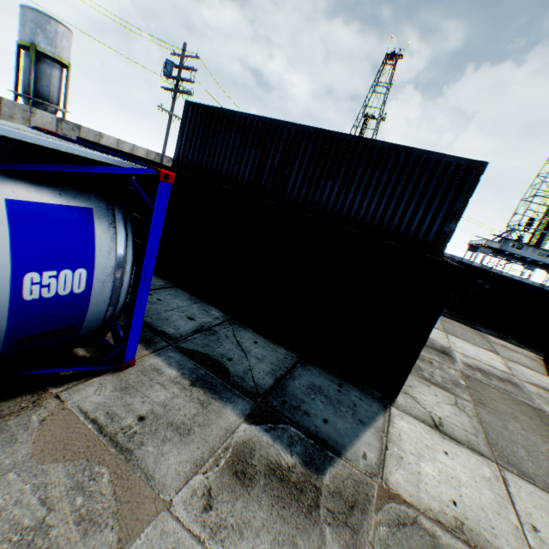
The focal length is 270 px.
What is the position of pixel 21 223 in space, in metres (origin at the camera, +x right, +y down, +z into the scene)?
(-2.34, -0.47, 2.53)

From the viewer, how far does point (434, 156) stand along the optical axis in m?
8.63

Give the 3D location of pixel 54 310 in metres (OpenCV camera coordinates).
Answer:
(-2.40, 0.40, 3.00)

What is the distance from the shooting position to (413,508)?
3.55 meters

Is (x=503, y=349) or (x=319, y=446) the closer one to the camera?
(x=319, y=446)

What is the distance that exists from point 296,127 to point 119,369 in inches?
393

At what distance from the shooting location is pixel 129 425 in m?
3.40

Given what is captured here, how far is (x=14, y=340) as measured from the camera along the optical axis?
282 cm

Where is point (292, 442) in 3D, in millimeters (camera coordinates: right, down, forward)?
(264, 2402, 3932)

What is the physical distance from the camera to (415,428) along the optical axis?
5.10m

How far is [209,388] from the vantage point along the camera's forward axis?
14.5 ft

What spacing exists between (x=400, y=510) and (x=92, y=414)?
4022 millimetres

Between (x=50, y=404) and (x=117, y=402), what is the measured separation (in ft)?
2.39

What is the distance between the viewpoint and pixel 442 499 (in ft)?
12.5

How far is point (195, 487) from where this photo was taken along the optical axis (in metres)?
2.96

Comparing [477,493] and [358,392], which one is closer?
[477,493]

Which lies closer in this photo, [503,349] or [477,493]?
[477,493]

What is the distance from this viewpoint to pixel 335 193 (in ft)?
33.1

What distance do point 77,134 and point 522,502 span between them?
77.8 feet

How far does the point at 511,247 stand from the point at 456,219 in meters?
43.0

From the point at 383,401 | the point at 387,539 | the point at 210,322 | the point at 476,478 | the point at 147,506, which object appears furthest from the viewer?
the point at 210,322

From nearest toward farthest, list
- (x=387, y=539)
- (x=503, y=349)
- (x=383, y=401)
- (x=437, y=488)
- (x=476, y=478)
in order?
(x=387, y=539)
(x=437, y=488)
(x=476, y=478)
(x=383, y=401)
(x=503, y=349)

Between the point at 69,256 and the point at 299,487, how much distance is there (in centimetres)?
376
